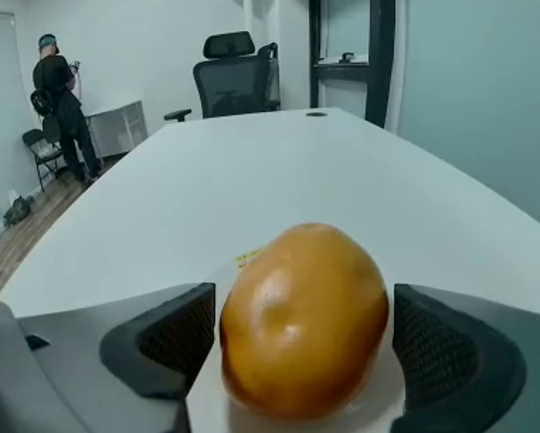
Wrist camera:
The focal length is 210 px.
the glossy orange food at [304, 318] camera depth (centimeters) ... 8.3
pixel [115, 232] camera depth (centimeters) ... 23.7
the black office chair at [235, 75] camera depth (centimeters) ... 124.3
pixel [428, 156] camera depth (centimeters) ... 31.7
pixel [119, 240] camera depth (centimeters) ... 22.5
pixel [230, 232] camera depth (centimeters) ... 22.4
